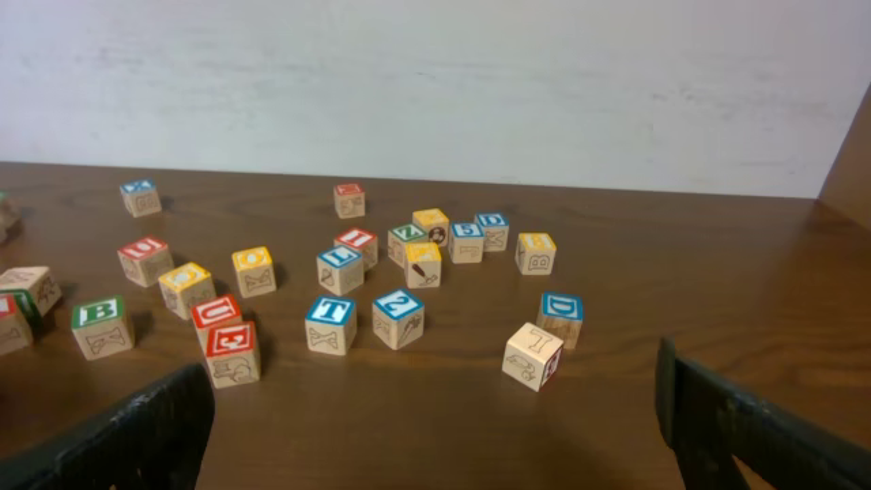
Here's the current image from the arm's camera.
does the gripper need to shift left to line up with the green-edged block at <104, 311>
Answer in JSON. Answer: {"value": true}
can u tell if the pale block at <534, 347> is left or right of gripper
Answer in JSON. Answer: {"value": "right"}
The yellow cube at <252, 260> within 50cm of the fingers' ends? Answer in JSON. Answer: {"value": true}
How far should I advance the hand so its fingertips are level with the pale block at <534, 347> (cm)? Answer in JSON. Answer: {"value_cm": 17.7}
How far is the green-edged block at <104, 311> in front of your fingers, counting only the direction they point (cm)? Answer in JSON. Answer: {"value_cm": 19.2}
